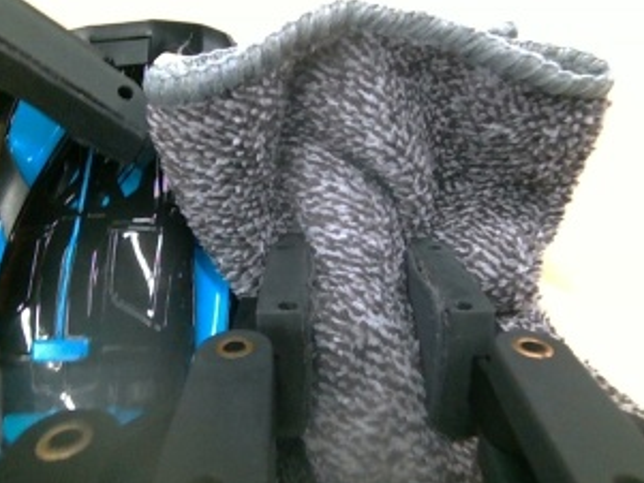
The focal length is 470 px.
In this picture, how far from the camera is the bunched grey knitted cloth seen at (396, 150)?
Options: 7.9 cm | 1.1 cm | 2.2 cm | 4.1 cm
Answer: 7.9 cm
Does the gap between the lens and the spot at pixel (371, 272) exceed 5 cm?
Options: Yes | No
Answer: Yes
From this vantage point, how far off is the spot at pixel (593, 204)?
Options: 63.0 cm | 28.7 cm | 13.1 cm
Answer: 13.1 cm
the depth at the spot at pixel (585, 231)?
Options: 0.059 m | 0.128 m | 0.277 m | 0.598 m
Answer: 0.128 m
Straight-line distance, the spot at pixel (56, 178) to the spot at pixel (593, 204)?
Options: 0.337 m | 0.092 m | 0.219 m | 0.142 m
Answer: 0.142 m
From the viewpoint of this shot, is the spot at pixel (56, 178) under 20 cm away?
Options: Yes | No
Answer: Yes
